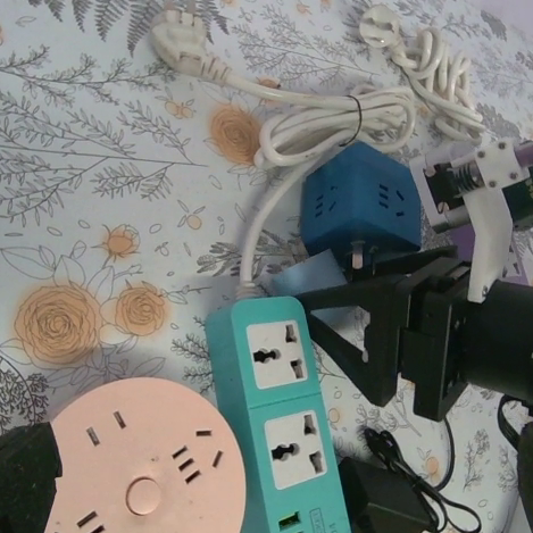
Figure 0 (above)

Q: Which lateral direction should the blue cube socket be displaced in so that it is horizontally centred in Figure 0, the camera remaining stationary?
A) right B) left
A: B) left
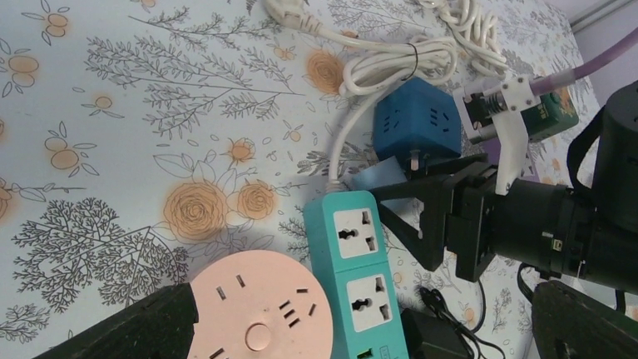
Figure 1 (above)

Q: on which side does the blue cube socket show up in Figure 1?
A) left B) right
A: B) right
